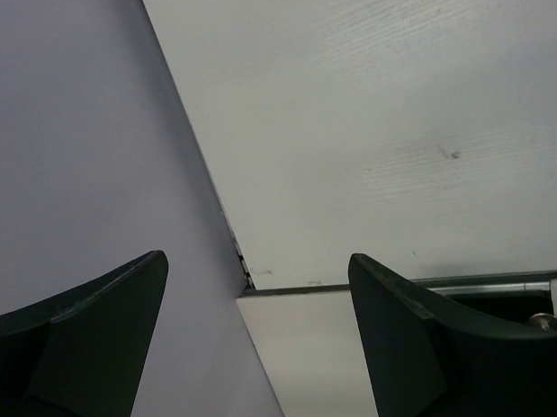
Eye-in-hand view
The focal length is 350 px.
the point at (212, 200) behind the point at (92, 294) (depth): 40.2 cm
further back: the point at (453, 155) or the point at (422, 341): the point at (453, 155)
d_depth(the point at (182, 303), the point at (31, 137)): 12.7 cm
